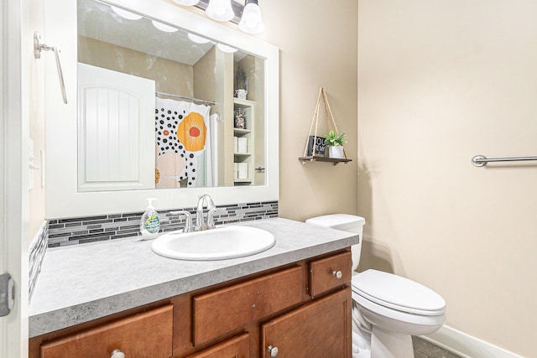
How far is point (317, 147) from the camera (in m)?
1.731
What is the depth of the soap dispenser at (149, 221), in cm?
106.0
